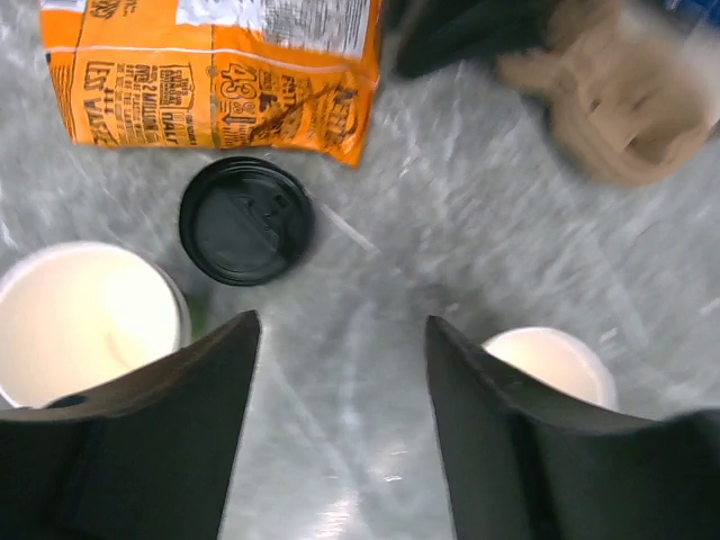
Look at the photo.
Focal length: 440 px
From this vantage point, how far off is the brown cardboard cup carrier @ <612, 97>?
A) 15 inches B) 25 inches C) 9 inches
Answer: A)
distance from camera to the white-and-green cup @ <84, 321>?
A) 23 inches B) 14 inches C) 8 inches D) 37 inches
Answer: C)
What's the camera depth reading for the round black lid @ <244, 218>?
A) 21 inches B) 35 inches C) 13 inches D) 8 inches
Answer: C)
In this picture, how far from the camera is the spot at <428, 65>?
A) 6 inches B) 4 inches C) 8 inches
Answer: C)
